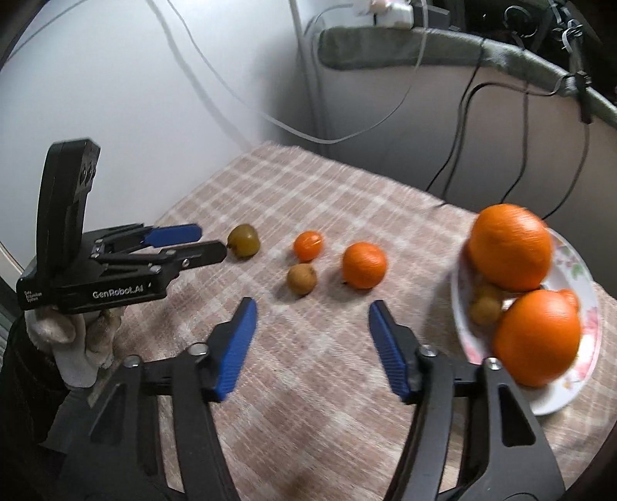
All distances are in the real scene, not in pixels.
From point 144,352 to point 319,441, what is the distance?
6.98 inches

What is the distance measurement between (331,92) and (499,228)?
0.408 m

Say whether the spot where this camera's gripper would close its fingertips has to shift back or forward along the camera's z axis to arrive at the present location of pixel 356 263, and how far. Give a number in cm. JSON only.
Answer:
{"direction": "forward", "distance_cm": 4.5}

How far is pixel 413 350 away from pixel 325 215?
0.191 meters

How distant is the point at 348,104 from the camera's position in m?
0.389

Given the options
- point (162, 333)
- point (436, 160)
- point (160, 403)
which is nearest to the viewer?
point (160, 403)

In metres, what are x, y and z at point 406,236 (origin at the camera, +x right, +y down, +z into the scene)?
(0.093, -0.007, 0.217)

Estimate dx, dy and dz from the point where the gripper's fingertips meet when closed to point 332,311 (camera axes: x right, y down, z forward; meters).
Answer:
(0.016, 0.017, 0.053)

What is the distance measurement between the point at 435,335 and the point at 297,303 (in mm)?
114

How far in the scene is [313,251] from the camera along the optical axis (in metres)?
0.210

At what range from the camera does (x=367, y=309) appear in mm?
178

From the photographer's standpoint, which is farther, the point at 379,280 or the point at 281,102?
the point at 281,102

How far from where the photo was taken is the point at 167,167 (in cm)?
29.4

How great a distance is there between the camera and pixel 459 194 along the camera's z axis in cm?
34.9

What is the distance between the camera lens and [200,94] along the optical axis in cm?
27.7

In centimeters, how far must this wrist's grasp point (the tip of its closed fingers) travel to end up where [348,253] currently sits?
6.6

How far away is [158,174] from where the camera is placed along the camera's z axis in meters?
0.288

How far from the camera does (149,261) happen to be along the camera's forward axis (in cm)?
12.5

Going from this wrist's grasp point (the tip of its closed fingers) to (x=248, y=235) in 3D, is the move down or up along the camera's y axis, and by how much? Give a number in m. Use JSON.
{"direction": "up", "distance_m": 0.045}

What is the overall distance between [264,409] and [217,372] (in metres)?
0.102

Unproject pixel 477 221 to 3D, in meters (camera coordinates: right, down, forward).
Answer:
(0.117, -0.015, 0.136)

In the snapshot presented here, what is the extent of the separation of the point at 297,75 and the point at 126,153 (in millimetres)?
346

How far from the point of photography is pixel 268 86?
356 mm

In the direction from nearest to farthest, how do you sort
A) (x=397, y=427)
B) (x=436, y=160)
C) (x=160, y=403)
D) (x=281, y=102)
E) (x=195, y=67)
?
(x=397, y=427)
(x=160, y=403)
(x=195, y=67)
(x=436, y=160)
(x=281, y=102)

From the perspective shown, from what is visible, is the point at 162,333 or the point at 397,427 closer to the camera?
the point at 397,427

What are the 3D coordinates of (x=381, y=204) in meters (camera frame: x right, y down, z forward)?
(0.077, -0.043, 0.248)
